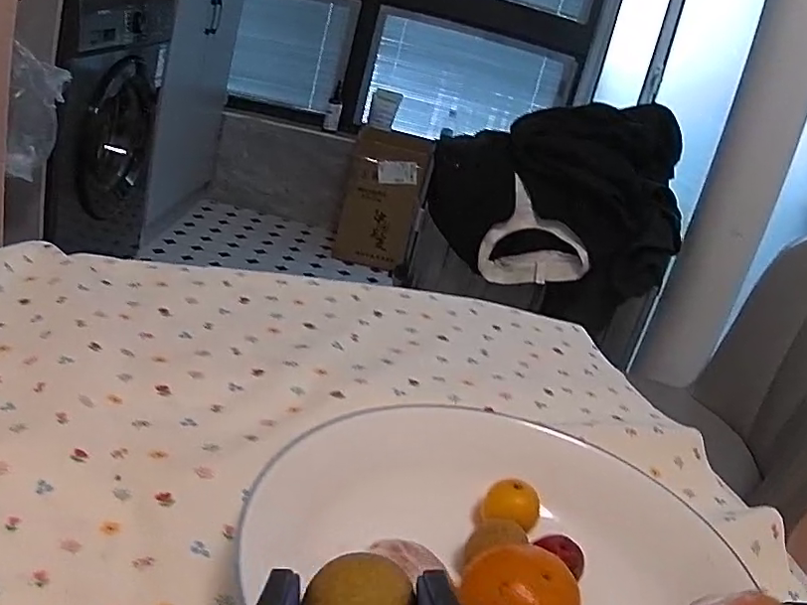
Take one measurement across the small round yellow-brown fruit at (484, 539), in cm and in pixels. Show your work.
Real size ≈ 2.4 cm
Edge pixels: (463, 549), (520, 525)
Size in the image = √((520 − 463)² + (549 − 525)²) = 62 px
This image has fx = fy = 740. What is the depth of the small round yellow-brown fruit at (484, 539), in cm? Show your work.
Depth = focal length × real size / size in the image = 740 × 2.4 / 62 = 28.6 cm
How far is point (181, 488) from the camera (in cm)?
28.9
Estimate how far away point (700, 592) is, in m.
0.278
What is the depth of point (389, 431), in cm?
30.6
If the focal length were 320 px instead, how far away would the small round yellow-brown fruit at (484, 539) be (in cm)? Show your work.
Depth = focal length × real size / size in the image = 320 × 2.4 / 62 = 12.4 cm
